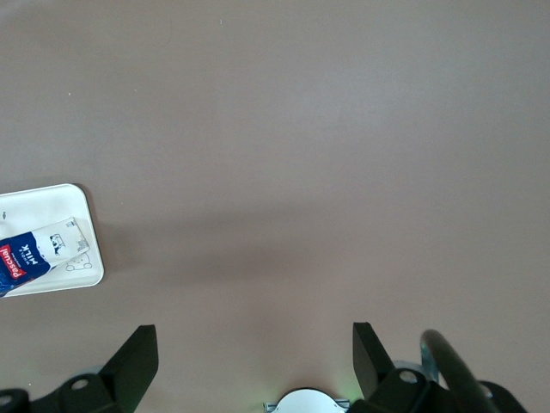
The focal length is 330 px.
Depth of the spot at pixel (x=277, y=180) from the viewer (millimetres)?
~639 mm
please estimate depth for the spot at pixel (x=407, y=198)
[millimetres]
~625 mm
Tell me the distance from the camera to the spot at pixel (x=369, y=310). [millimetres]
~671 mm
